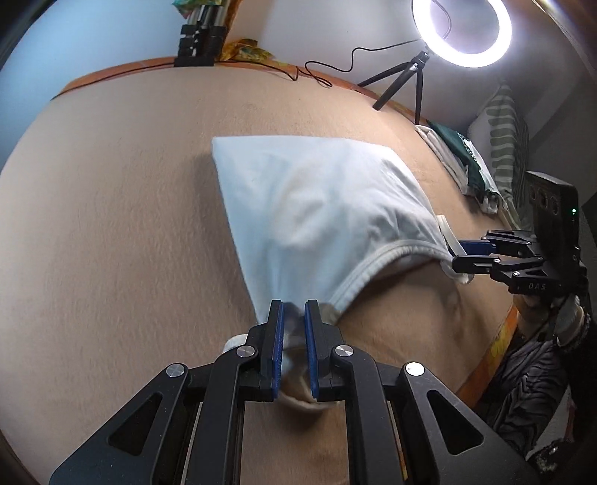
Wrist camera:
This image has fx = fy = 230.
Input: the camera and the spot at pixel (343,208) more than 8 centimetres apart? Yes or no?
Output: Yes.
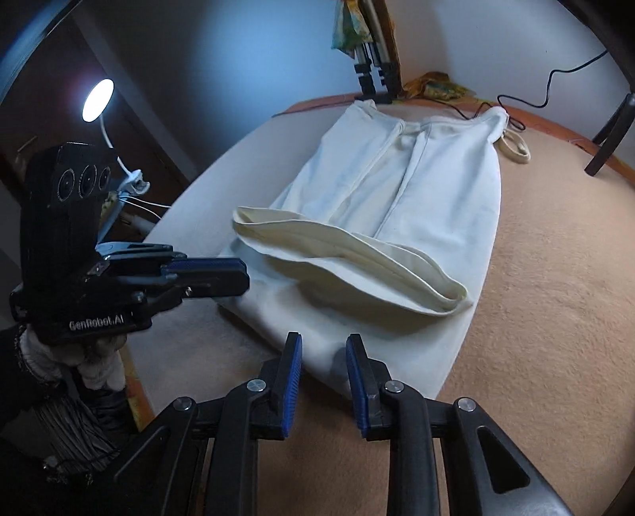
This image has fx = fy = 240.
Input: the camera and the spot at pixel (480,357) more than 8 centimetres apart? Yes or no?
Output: Yes.
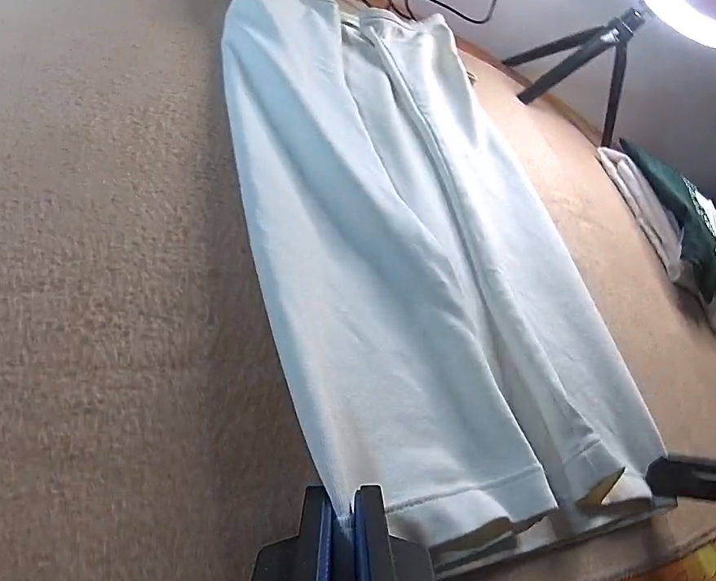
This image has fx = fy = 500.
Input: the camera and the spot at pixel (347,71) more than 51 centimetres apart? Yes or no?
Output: No.
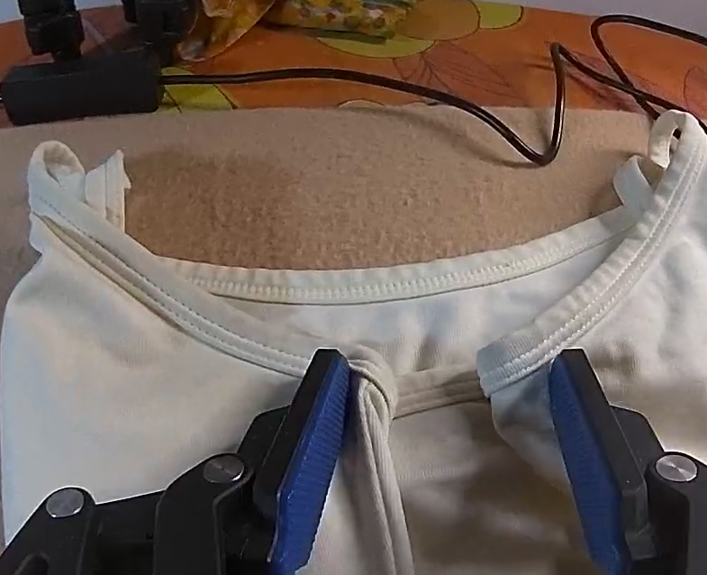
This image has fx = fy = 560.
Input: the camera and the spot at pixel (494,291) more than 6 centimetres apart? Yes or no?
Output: Yes.
